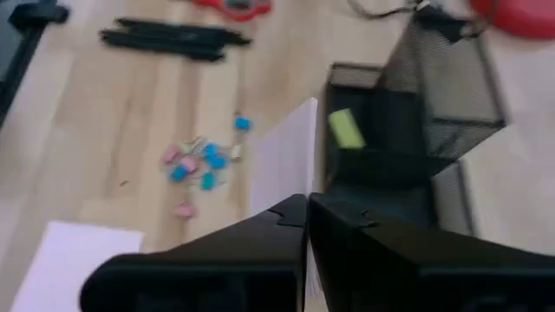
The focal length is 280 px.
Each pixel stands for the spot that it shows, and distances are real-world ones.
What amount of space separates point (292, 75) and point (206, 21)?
134 millimetres

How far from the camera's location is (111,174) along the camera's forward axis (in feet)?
0.841

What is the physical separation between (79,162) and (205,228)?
13.6cm

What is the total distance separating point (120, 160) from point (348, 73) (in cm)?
24.2

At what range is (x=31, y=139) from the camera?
10.48 inches

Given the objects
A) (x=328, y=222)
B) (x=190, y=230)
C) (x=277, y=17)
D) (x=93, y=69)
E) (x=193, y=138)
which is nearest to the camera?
(x=328, y=222)

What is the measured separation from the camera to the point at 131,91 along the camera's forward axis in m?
0.296

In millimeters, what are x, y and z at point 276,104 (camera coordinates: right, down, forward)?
(-3, -56, 301)

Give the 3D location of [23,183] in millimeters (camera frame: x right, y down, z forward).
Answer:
(-228, 24, 248)

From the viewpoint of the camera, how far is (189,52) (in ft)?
1.041

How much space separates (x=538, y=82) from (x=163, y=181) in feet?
1.456

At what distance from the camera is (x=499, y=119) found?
18.7 centimetres

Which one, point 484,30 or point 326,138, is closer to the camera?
point 326,138

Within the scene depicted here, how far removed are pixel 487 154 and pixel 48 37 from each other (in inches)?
19.92

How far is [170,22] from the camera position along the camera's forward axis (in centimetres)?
34.3

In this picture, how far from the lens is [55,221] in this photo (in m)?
0.236

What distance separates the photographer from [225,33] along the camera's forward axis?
33.0cm

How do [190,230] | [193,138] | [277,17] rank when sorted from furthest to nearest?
1. [277,17]
2. [193,138]
3. [190,230]

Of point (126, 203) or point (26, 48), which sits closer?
point (126, 203)

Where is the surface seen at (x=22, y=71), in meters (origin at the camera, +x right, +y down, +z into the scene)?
(-0.276, -0.092, 0.298)

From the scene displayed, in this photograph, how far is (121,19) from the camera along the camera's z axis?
0.331 m

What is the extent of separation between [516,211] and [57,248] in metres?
0.413

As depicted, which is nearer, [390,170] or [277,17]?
[390,170]
